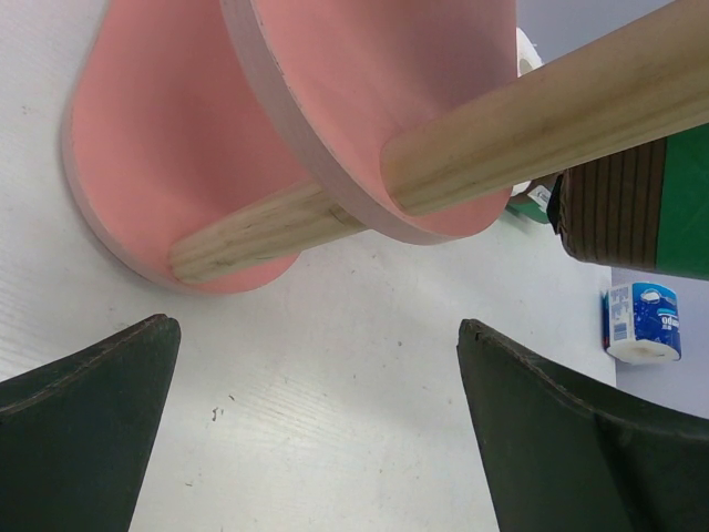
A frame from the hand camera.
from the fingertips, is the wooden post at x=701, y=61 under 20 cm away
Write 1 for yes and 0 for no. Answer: 1
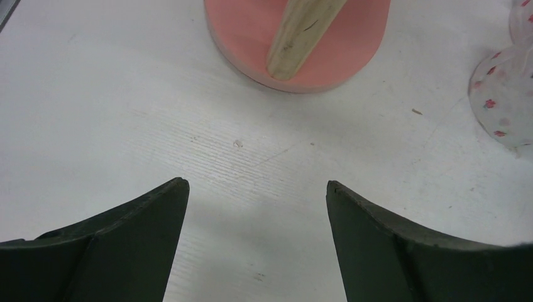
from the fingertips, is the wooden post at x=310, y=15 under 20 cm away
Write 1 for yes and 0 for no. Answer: 1
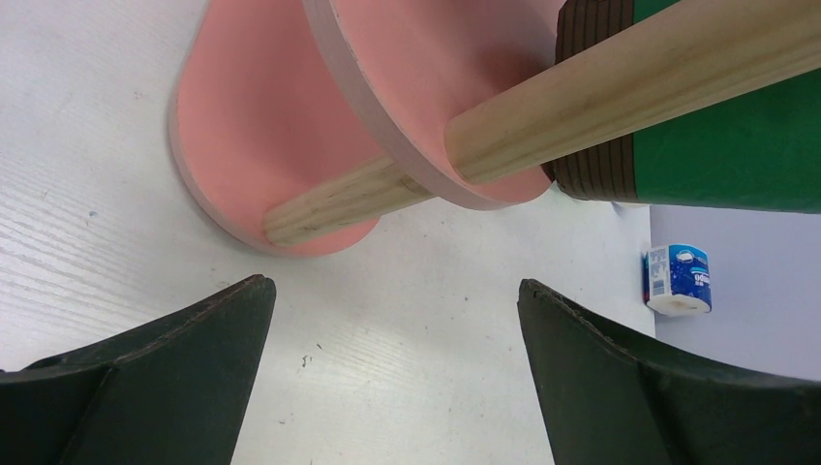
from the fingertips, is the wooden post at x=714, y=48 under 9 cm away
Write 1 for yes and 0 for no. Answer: 0
